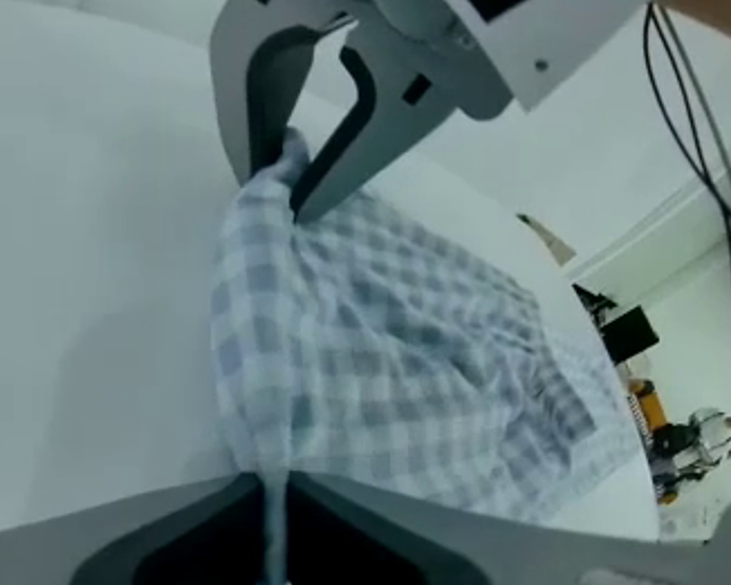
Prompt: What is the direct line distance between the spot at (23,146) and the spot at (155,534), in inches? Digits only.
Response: 7.7

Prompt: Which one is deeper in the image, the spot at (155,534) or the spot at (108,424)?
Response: spot at (108,424)

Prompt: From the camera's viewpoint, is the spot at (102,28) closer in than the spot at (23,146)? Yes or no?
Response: No.

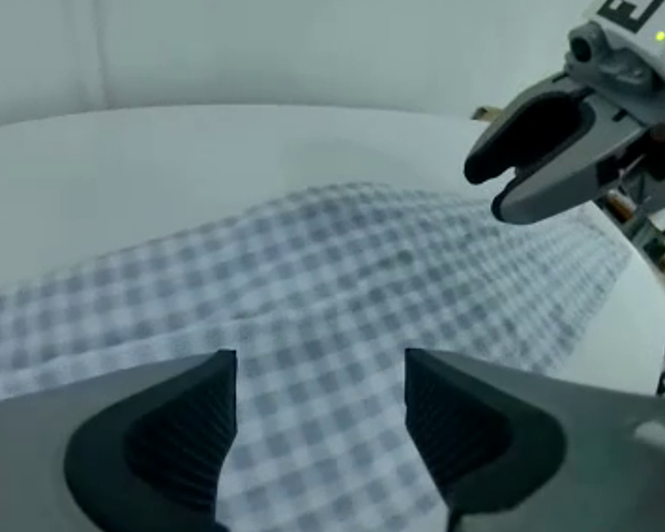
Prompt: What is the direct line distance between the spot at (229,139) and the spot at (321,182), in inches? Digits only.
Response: 4.8

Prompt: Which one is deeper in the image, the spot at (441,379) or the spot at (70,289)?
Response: spot at (70,289)

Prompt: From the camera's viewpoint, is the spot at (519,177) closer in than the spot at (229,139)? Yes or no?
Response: Yes.

